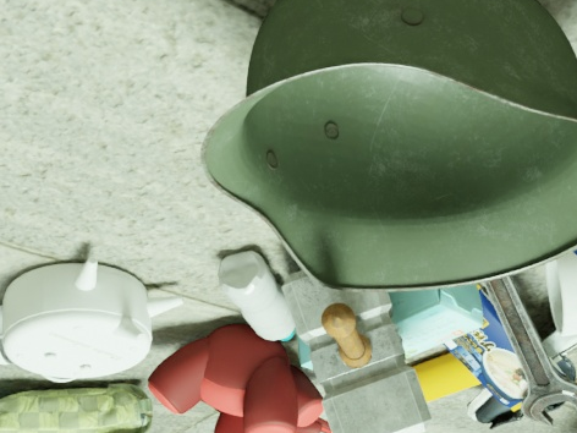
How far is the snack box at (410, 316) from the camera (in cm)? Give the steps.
Edge pixels: (296, 339), (484, 318)
Real size: about 18.2 cm
Apparent size = sqrt((484 - 296)^2 + (339 - 318)^2) = 189 px
Focal length: about 1120 px
Distance = focal length * real size / apparent size = 1120 * 18.2 / 189 = 107.9 cm
